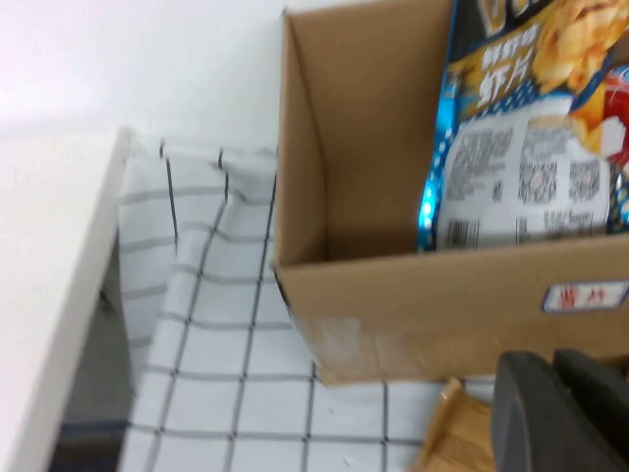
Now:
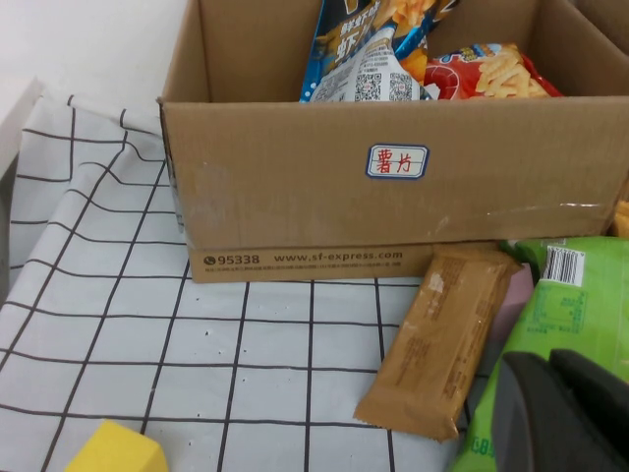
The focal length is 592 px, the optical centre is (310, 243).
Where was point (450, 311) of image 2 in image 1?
out of view
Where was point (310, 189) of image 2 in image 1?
[463, 323]
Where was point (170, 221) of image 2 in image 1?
hidden
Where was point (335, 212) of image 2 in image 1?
[495, 337]
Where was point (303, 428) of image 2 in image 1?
out of view
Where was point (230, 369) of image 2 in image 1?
out of view
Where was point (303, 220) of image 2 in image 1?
[453, 345]
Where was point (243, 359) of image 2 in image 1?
out of view
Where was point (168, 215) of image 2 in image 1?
hidden
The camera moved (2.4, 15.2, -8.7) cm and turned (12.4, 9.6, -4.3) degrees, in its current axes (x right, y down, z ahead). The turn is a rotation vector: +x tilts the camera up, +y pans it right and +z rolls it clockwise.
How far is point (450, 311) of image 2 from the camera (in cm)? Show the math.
Same point in image 1: out of view, so can't triangulate
Depth ≈ 38.4 cm
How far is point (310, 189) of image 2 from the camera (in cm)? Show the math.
Same point in image 1: (463, 323)
Lens distortion: small
With the camera's turn undone = (463, 323) rotated by (-12.4, -9.6, 4.3) degrees = (354, 464)
Disparity in y = 464 - 189 = 275 px
Pixels from centre = 464 - 243 = 221 px
Depth = (focal length · move down - pixels from centre · move ahead) / disparity = (592 · 15.2 - 221 · (-8.7)) / 275 = (8998.4 - (-1922.7)) / 275 = 10921.1 / 275 = 39.7 cm
